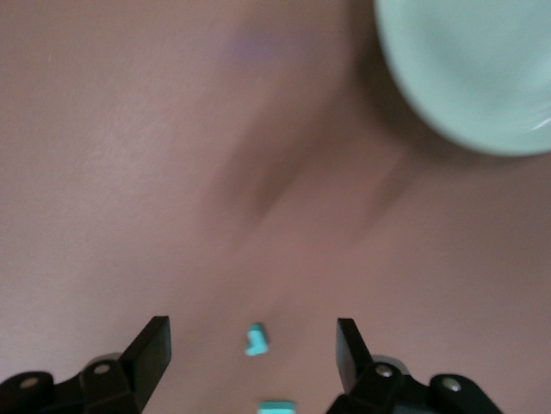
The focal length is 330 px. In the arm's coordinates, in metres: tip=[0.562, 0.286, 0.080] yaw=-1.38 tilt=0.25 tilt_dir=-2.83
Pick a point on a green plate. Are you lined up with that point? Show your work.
Green plate: pixel (464, 70)
Spot straight below the gripper: (257, 248)
Offset right in the picture ≈ 0.128 m
Offset up in the picture ≈ 0.121 m
Picture right, in the arm's axes = (cos(yaw), sin(yaw)) = (cos(-1.38), sin(-1.38)) = (0.190, -0.982)
Picture up, in the arm's axes = (-sin(yaw), cos(yaw)) = (0.982, 0.190)
Move = offset right · picture right + offset up · picture up = 0.128 · (0.190, -0.982) + 0.121 · (0.982, 0.190) = (0.143, -0.103) m
New position = tip + move = (0.562, 0.286) + (0.143, -0.103) = (0.705, 0.183) m
Distance to move = √(0.143² + (-0.103)²) = 0.176 m
Lined up (within 0.02 m)? 0.176 ≥ 0.02, so no
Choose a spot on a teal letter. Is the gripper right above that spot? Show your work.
Teal letter: pixel (255, 340)
Spot straight below the gripper: (257, 248)
Offset right in the picture ≈ -0.004 m
Offset up in the picture ≈ -0.080 m
Picture right, in the arm's axes = (cos(yaw), sin(yaw)) = (cos(-1.38), sin(-1.38)) = (0.190, -0.982)
Picture up, in the arm's axes = (-sin(yaw), cos(yaw)) = (0.982, 0.190)
Move = offset right · picture right + offset up · picture up = -0.004 · (0.190, -0.982) + (-0.080) · (0.982, 0.190) = (-0.079, -0.011) m
New position = tip + move = (0.562, 0.286) + (-0.079, -0.011) = (0.483, 0.275) m
Distance to move = √((-0.079)² + (-0.011)²) = 0.080 m
Lined up (within 0.02 m)? 0.080 ≥ 0.02, so no
